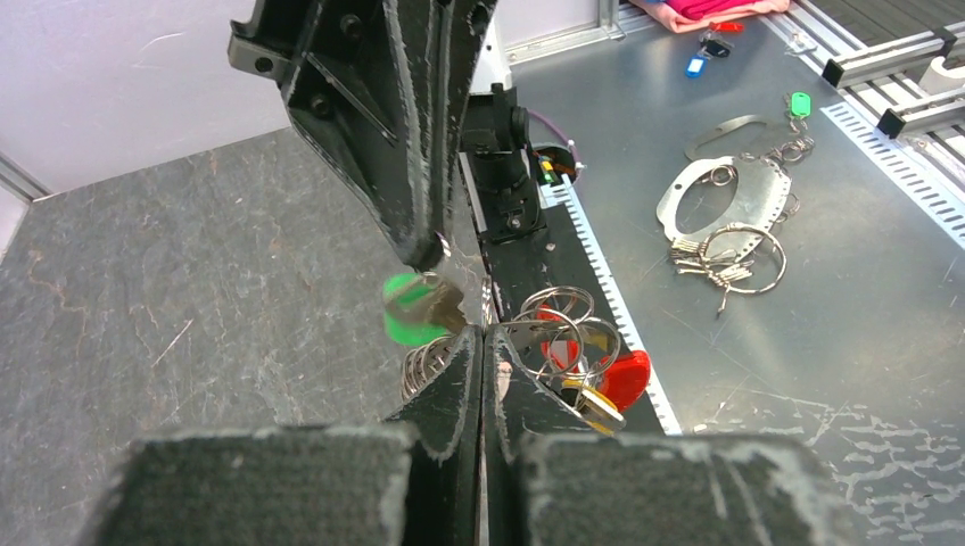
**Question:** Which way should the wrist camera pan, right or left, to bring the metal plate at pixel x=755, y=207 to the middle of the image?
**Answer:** right

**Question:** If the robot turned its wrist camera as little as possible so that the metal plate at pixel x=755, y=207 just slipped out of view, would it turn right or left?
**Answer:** left

